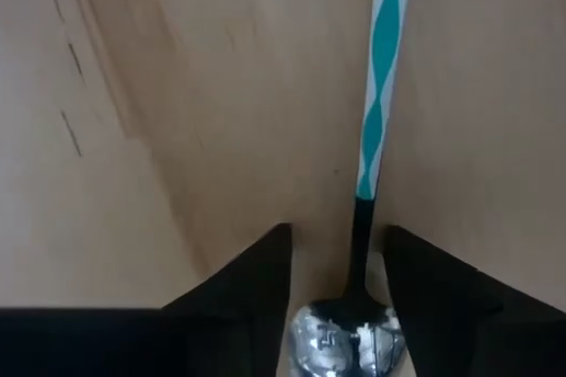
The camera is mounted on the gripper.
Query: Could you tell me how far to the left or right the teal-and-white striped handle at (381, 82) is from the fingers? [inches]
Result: Right by 0.3 in.
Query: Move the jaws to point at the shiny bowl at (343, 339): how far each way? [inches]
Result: Left by 0.0 in; down by 0.8 in.
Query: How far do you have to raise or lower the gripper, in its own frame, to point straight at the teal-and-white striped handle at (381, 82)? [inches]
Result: Up by 1.9 in.
